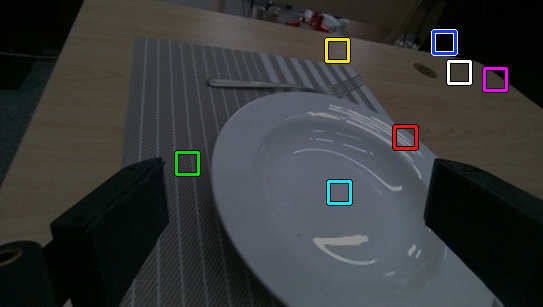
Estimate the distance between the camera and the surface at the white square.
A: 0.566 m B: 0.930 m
A
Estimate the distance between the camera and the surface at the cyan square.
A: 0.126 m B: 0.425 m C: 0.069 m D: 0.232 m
D
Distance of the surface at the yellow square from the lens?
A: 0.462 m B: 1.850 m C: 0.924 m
A
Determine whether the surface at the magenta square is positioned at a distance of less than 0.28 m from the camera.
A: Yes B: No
B
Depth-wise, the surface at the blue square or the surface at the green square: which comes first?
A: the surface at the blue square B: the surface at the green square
B
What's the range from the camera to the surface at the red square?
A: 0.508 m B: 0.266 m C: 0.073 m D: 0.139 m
B
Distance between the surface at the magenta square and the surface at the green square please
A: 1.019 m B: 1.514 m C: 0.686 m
C
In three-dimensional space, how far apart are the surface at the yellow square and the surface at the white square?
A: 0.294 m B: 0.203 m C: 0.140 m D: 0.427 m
A
